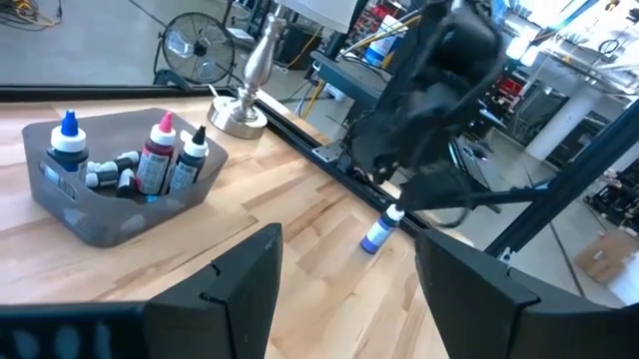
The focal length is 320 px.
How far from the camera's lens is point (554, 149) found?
435.8 centimetres

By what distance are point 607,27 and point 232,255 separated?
5.081 meters

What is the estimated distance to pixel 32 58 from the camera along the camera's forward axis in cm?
206.1

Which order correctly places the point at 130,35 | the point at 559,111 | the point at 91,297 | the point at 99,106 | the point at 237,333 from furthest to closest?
the point at 559,111 > the point at 130,35 > the point at 99,106 > the point at 91,297 > the point at 237,333

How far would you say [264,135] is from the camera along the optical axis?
73.7cm

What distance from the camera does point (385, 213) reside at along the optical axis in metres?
0.550

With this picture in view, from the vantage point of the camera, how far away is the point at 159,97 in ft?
2.112

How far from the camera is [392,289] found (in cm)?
53.4

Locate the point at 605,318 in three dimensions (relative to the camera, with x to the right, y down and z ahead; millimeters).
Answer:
(39, 19, 44)

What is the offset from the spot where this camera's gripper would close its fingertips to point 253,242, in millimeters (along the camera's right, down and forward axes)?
(-29, -3, -22)

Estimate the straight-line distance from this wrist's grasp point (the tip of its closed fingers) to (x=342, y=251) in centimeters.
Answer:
45.1

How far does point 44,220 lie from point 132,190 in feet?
0.317

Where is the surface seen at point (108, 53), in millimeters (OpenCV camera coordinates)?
(-1719, -1046, 2568)

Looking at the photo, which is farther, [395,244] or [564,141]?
[564,141]

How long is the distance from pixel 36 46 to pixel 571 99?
542.5 centimetres

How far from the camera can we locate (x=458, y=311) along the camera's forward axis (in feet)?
0.261

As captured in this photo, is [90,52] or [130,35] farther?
[130,35]

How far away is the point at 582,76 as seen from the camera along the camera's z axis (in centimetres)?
389.9

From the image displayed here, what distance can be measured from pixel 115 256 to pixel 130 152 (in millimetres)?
181

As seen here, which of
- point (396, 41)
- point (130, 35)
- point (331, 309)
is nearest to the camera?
point (331, 309)

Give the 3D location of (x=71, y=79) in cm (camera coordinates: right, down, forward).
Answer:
(-164.3, -68.3, 209.2)

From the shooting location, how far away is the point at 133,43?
9.612 feet

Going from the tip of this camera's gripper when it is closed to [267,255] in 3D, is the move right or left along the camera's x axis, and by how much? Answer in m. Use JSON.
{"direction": "left", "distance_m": 0.024}

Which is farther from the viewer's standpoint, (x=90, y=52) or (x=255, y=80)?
(x=90, y=52)

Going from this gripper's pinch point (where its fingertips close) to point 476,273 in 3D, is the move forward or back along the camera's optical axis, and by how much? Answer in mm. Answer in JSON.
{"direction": "back", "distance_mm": 37}

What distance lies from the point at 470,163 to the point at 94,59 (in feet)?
8.952

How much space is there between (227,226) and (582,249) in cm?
430.7
